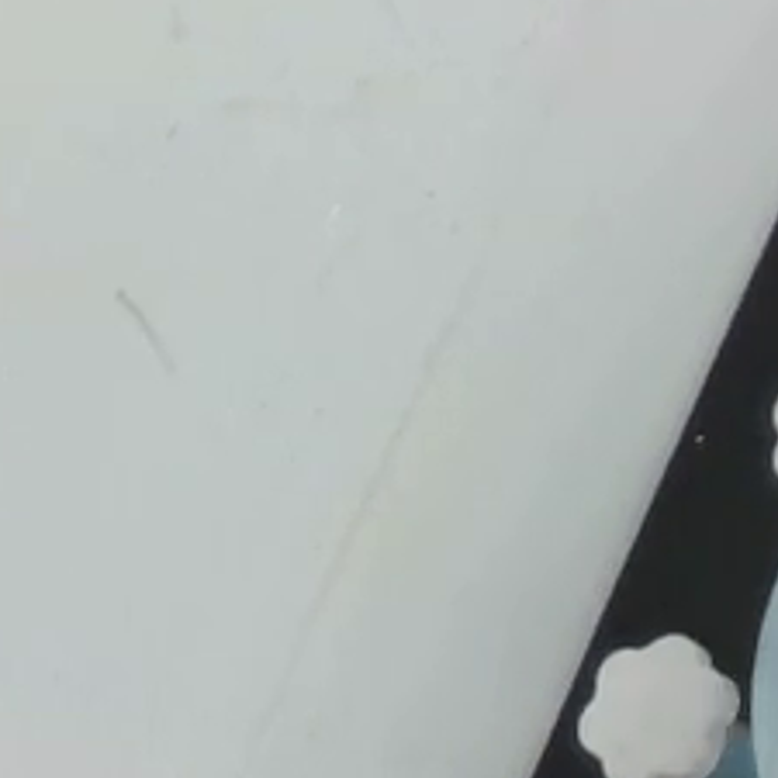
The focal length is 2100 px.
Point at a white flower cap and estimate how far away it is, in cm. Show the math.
Pixel: (662, 717)
Edge pixels: (606, 658), (707, 772)
Span in the image = sqrt((707 - 606)^2 + (772 - 658)^2) = 152 px
Physical span ≈ 2.9 cm
Depth = focal length * physical span / span in the image = 2100 * 2.9 / 152 = 40.1 cm
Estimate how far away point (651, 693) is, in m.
0.408
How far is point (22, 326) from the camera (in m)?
0.476
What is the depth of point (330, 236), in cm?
53.1
